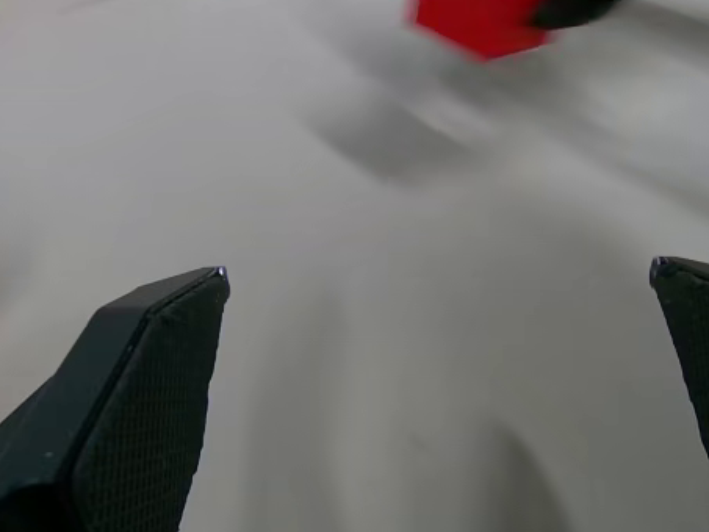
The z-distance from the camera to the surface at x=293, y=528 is 114 mm.
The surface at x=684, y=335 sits 92 mm from the camera.
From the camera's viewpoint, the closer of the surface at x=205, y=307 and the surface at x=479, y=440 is the surface at x=205, y=307.
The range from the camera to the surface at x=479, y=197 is 189 mm.
